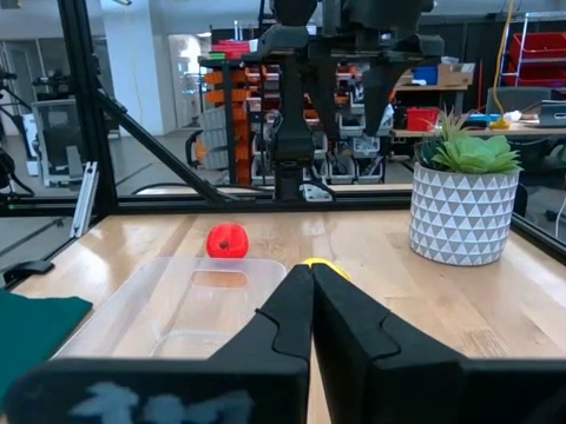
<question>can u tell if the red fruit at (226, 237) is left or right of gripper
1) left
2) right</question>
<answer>1)</answer>
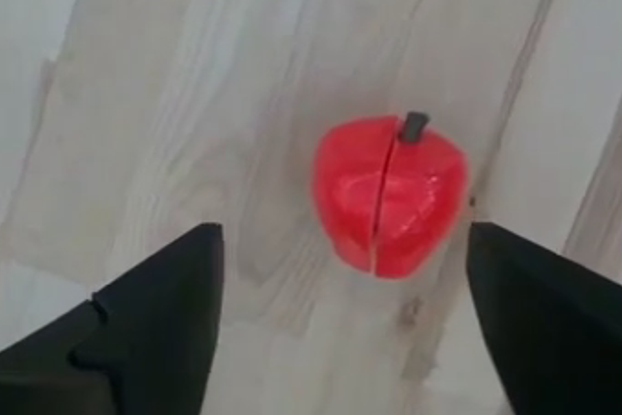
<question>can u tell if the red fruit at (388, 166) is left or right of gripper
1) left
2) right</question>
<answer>2)</answer>
